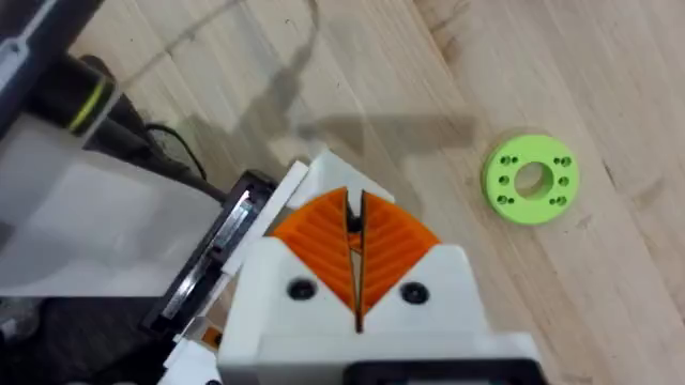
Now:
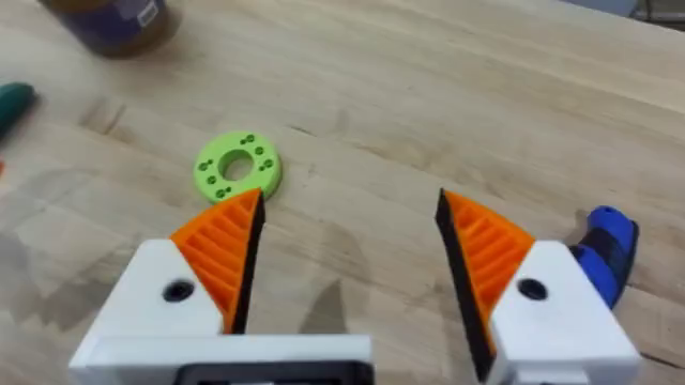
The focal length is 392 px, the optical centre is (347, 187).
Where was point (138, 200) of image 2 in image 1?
hidden
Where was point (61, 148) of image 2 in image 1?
hidden
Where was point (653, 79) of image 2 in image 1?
out of view
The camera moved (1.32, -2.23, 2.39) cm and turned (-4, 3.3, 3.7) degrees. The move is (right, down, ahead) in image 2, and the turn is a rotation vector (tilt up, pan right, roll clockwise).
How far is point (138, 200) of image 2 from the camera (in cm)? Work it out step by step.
In image 1: hidden, so can't triangulate
Estimated depth ≈ 31.6 cm
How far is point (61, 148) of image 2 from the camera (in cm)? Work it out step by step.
In image 1: hidden, so can't triangulate
Estimated depth ≈ 31.9 cm
